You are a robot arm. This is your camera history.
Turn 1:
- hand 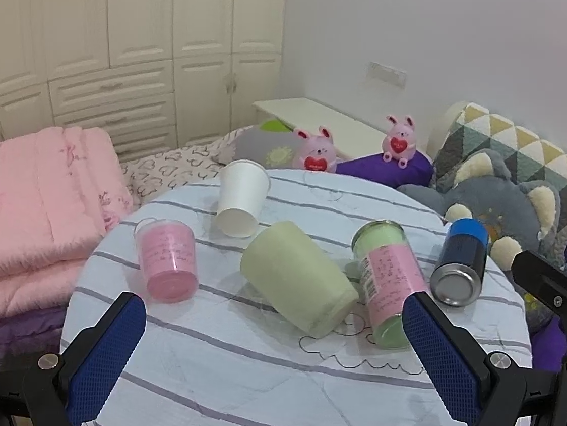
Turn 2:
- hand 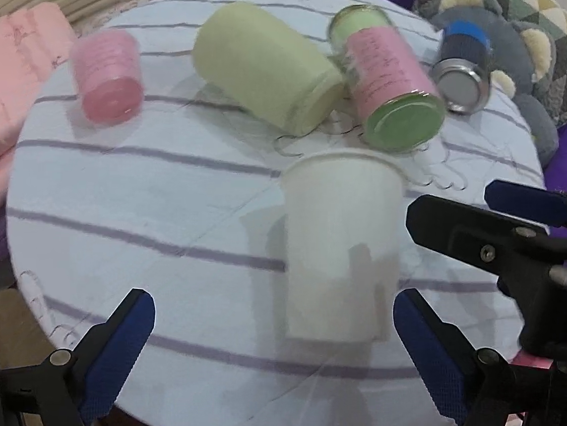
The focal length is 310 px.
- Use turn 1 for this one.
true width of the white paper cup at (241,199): 2.3 in
